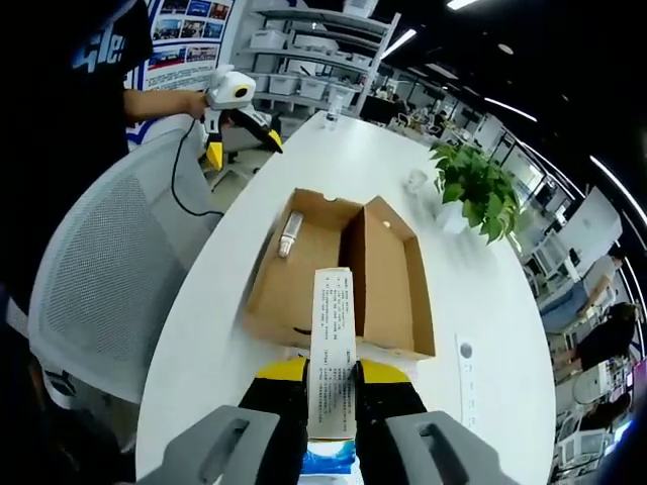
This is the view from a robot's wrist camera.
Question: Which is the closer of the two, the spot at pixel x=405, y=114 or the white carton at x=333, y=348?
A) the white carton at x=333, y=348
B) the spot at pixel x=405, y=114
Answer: A

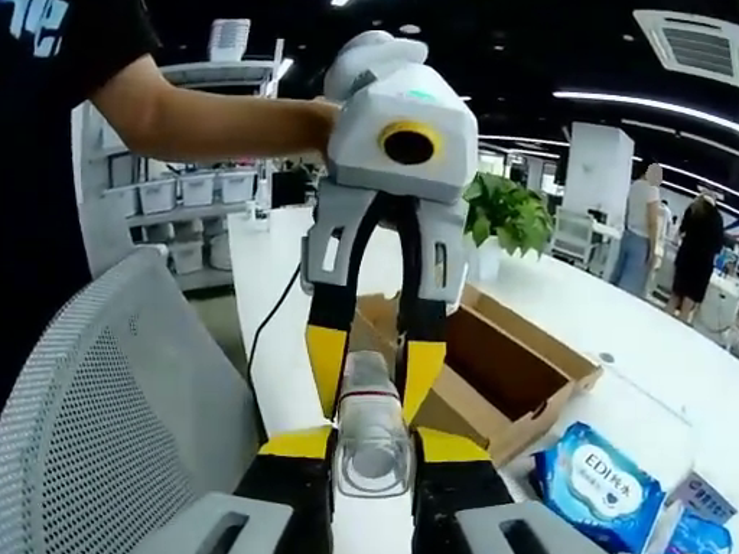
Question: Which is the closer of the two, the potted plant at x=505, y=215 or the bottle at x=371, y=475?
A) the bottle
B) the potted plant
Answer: A

